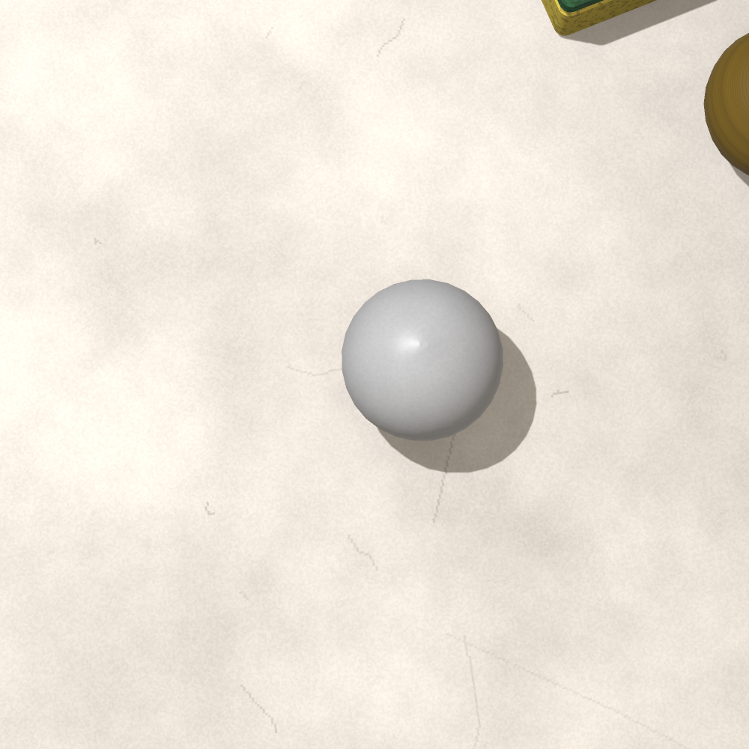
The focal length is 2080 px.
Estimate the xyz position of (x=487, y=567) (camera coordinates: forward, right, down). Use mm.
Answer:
(562, 31, 52)

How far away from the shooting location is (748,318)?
1.884 ft

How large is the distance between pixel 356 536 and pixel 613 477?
7.2cm

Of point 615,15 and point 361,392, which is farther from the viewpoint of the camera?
point 615,15

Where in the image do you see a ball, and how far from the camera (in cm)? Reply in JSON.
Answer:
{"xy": [422, 359], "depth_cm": 52.9}

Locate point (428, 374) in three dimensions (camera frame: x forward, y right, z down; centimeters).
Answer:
(53.0, 1.4, 0.0)

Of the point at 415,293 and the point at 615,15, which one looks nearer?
the point at 415,293

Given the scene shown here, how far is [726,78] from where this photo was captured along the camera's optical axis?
55.2cm

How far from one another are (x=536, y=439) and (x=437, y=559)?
43mm

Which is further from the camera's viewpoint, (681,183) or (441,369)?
(681,183)

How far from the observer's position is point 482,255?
1.896 ft

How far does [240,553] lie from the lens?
0.563m

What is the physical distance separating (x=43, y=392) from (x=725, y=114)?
19.9 centimetres

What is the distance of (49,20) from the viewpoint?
1.939 ft

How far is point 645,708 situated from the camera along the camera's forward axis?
555mm

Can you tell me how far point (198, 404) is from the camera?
22.46 inches

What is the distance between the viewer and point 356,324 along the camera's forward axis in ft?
1.780
